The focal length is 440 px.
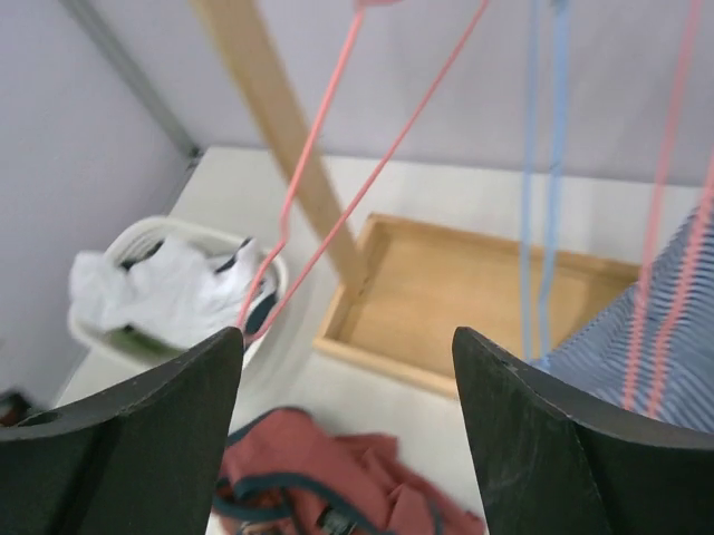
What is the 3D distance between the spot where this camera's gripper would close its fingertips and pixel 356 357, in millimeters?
457

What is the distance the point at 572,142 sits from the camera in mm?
666

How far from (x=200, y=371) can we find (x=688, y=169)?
2.554 feet

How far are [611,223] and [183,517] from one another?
720mm

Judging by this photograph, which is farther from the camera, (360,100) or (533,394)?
(360,100)

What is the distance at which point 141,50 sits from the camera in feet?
2.523

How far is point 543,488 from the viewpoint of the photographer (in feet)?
0.256

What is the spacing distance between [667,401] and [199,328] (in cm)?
60.1

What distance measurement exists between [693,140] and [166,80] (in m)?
0.875

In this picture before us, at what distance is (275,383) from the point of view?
65.8 centimetres

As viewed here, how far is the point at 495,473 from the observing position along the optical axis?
10.3 centimetres

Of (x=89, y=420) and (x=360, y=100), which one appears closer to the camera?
(x=89, y=420)

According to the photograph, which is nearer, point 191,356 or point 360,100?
point 191,356

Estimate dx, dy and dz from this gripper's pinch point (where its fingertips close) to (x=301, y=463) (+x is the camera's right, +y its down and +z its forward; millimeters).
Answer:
(-62, 208, 368)

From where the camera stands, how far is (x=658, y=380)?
48.7 cm

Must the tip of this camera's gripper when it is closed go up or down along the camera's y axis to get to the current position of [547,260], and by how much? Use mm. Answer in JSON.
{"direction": "up", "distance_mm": 36}

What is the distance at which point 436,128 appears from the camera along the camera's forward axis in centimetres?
72.8

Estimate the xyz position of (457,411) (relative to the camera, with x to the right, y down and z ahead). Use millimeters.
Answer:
(135, 187, 581)

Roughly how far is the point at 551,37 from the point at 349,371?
51.8 centimetres

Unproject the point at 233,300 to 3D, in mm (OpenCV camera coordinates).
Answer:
(-167, 39, 592)

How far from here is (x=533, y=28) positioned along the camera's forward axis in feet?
1.756

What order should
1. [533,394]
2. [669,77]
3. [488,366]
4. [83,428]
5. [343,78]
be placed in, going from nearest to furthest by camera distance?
1. [83,428]
2. [533,394]
3. [488,366]
4. [669,77]
5. [343,78]

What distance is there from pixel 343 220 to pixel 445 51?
0.989ft

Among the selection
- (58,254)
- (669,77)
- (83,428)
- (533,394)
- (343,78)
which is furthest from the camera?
(58,254)

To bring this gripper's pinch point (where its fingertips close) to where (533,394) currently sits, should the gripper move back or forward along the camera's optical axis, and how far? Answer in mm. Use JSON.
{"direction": "back", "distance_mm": 61}

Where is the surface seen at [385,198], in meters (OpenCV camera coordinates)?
(0.051, -0.129, 0.782)

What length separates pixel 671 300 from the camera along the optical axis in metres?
0.448
